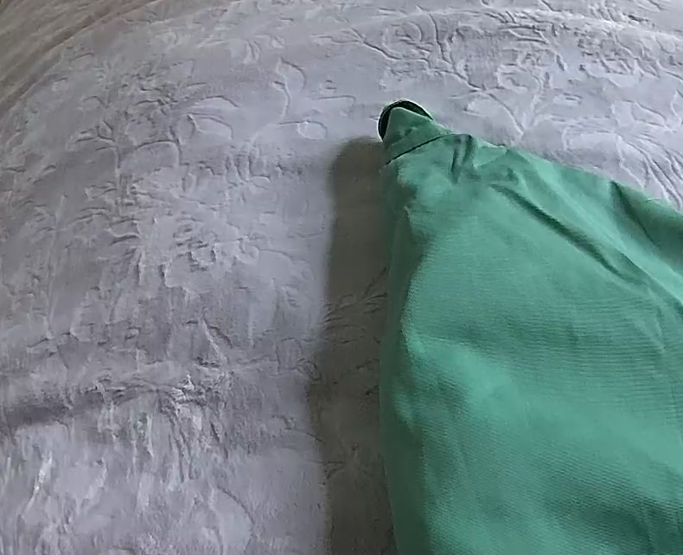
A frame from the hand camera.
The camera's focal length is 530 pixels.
- So how far is pixel <5, 129> from pixel <310, 191>, in cm? Number only.
= 41.9
- What distance is there between pixel <115, 519> and pixel <265, 443>, in cm? Number only.
= 9.7
- Distance, pixel <9, 134> to pixel <474, 341>, in cm? Number only.
= 54.4
- Pixel <115, 519> is how far from the camera, in cm? Number only.
= 25.0
- How far is pixel <474, 341> from me, looking through this camera, in cm? Number only.
= 22.3
